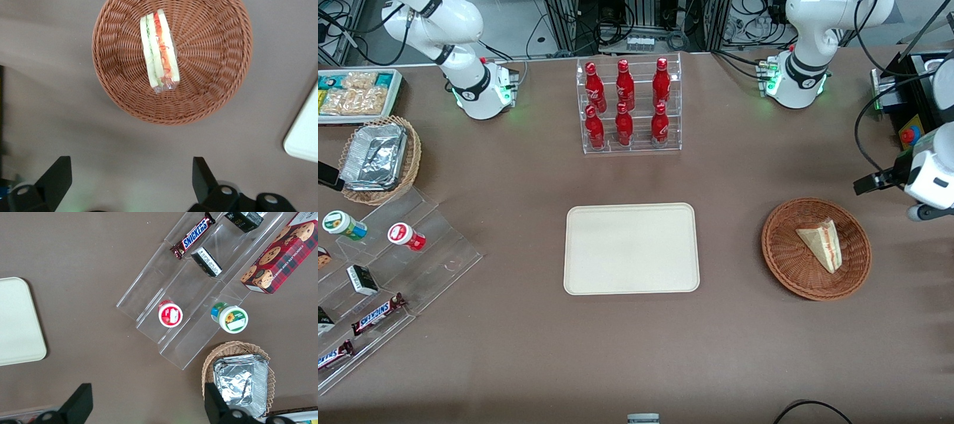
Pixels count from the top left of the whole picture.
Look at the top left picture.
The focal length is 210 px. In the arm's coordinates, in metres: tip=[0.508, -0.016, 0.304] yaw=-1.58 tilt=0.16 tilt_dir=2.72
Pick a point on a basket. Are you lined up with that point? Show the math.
Basket: pixel (217, 26)
Going straight down, the gripper lands at: (151, 75)
Gap right in the picture ≈ 0.128 m
Gap up in the picture ≈ 0.099 m
Picture right, in the arm's axes = (cos(yaw), sin(yaw)) = (cos(-1.58), sin(-1.58)) = (-0.009, -1.000)
Picture up, in the arm's axes = (-sin(yaw), cos(yaw)) = (1.000, -0.009)
Move = gap right × picture right + gap up × picture up = 0.128 × (-0.009, -1.000) + 0.099 × (1.000, -0.009) = (0.098, -0.129) m
New position = tip + move = (0.508, -0.016) + (0.098, -0.129) = (0.606, -0.145) m
Length of the move = √(0.098² + (-0.129)²) = 0.162 m
Lined up (within 0.02 m)? 0.162 ≥ 0.02, so no
